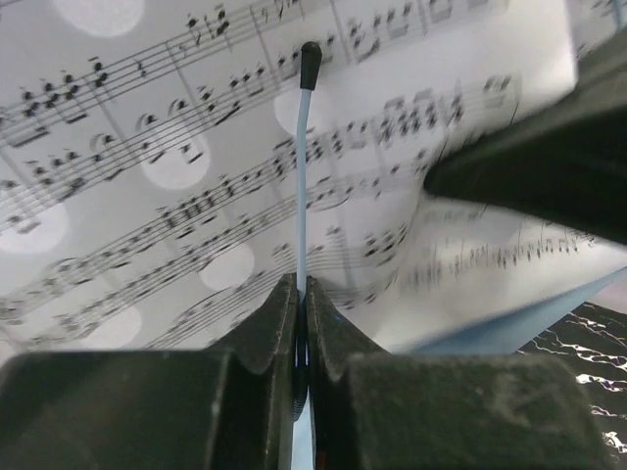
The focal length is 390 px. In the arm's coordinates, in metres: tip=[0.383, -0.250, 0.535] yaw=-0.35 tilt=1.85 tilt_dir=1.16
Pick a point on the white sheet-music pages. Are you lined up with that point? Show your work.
White sheet-music pages: pixel (177, 167)
Going straight down, the gripper lands at: (301, 284)
Error right in the picture: about -0.025 m
Error up in the picture: about -0.010 m, ignoring height (the point only appears above the landing spot because of the viewpoint)
Picture right, in the arm's axes = (cos(yaw), sin(yaw)) = (cos(-0.35), sin(-0.35)) = (0.939, -0.343)
Picture up, in the arm's axes = (-sin(yaw), cos(yaw)) = (0.343, 0.939)
Move = error right * picture right + error up * picture up = -0.025 * (0.939, -0.343) + (-0.010) * (0.343, 0.939) = (-0.027, -0.001) m
Target = tip + move = (0.383, -0.250) + (-0.027, -0.001) = (0.356, -0.251) m
Length of the move = sqrt((-0.027)^2 + (-0.001)^2) = 0.027 m
Lined up (within 0.02 m)? 0.027 >= 0.02, so no
